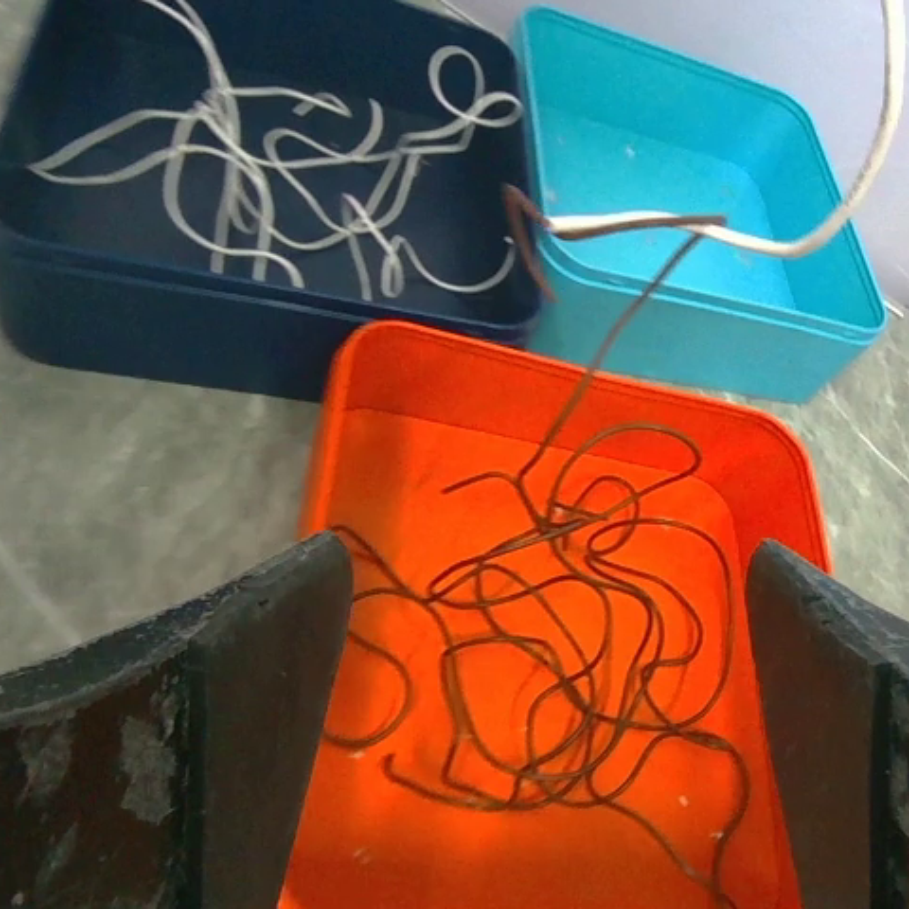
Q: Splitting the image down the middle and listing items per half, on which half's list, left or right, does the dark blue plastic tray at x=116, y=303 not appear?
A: right
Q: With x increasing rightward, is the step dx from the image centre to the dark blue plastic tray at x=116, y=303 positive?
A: no
